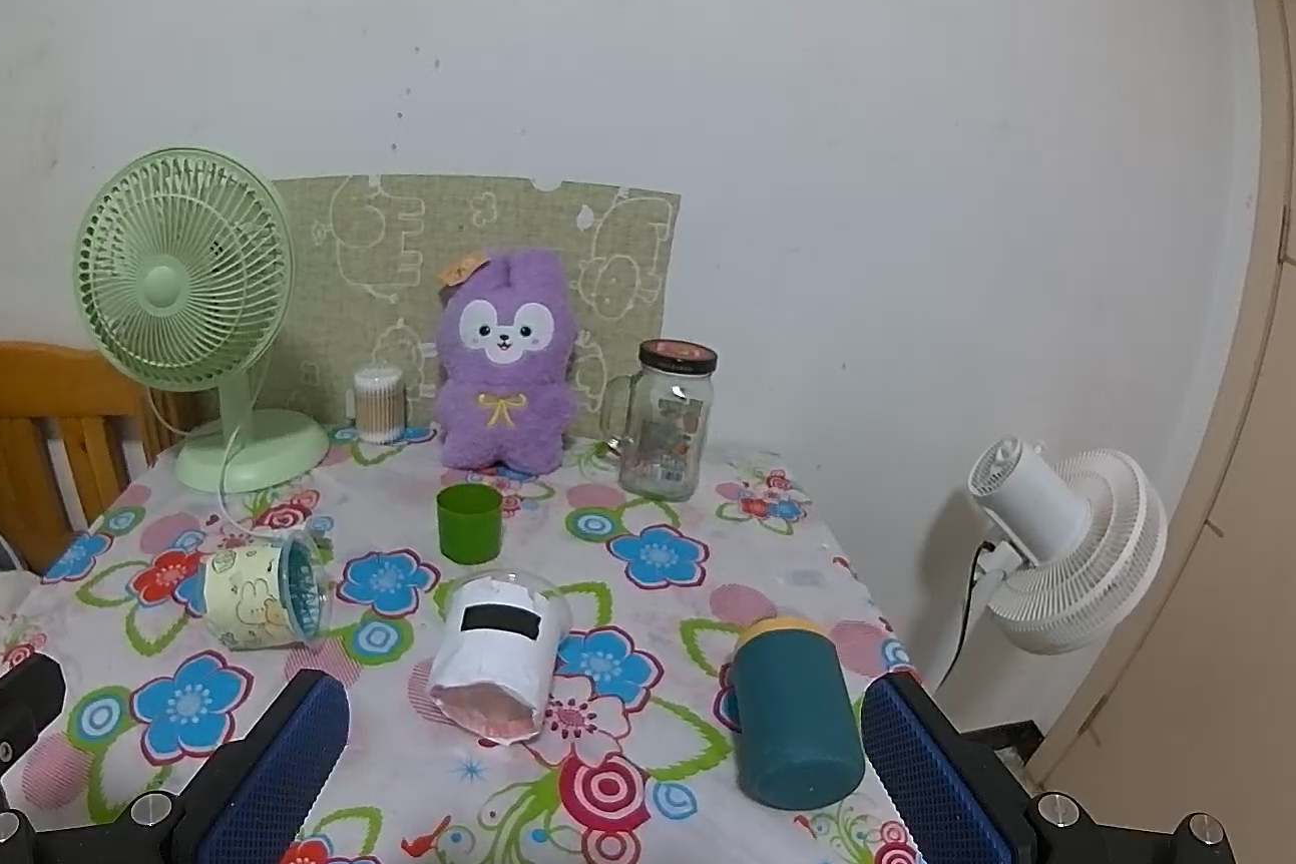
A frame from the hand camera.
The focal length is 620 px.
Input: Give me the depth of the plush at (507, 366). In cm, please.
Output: The plush at (507, 366) sits about 56.7 cm away.
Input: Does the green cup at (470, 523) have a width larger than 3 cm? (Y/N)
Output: Y
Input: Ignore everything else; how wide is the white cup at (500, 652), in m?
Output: Best guess: 0.064 m.
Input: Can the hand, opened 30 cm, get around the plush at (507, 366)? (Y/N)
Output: Y
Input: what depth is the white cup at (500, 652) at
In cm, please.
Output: Roughly 30.6 cm from the viewpoint.
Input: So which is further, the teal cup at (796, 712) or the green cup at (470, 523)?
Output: The more distant is the green cup.
